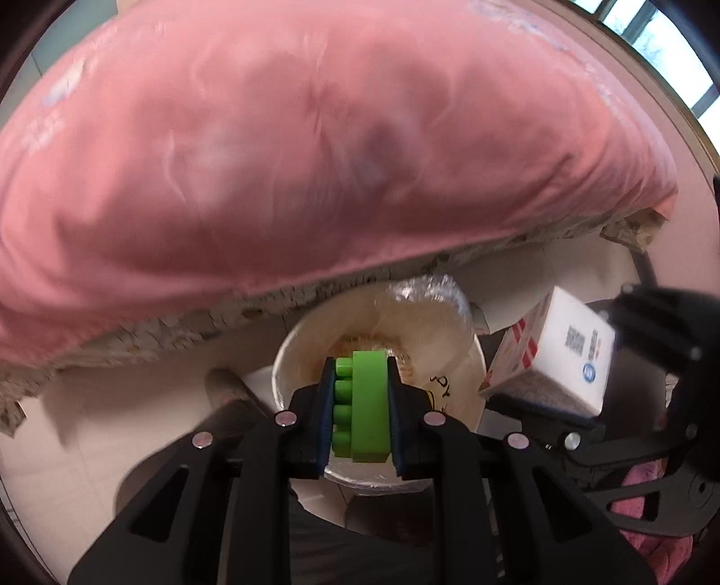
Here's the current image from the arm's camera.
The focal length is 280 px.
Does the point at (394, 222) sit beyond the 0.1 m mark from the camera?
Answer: Yes.
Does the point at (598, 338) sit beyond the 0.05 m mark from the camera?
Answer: Yes.
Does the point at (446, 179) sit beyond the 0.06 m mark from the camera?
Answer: Yes.
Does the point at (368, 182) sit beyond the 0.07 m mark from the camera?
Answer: Yes.
